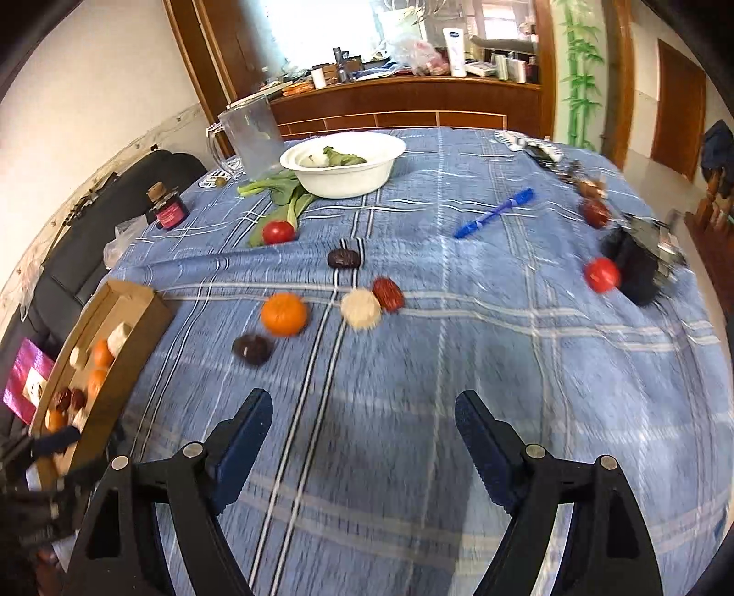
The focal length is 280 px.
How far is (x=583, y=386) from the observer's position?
0.135m

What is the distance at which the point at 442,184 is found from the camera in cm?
30.2

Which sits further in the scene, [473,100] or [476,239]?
[473,100]

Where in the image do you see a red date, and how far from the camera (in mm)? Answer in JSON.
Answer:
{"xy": [388, 294], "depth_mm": 201}

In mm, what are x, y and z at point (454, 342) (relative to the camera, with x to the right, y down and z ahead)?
(60, 17, 178)

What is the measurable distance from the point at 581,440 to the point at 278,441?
0.614ft

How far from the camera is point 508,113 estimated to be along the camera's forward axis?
564 millimetres

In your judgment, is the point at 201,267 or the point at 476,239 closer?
the point at 476,239

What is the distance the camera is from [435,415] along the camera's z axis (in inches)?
6.02

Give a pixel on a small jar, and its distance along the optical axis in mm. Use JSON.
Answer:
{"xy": [168, 209], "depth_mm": 387}

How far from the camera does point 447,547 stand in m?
0.104

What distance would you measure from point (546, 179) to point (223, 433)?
0.401 m

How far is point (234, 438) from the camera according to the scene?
75 mm

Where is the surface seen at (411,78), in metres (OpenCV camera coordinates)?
(0.140, -0.683, 0.586)

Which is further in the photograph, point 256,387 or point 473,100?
point 473,100

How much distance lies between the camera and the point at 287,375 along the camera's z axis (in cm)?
19.0

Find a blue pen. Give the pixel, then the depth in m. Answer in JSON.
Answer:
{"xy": [493, 213], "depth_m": 0.248}

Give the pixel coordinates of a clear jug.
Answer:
(248, 138)

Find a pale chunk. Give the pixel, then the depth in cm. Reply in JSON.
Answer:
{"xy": [361, 308], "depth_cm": 19.5}

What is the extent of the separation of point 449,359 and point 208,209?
17.75 inches

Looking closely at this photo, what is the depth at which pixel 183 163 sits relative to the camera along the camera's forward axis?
1.031 meters

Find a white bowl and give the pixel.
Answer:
[344, 165]

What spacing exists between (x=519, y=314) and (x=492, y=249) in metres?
0.062
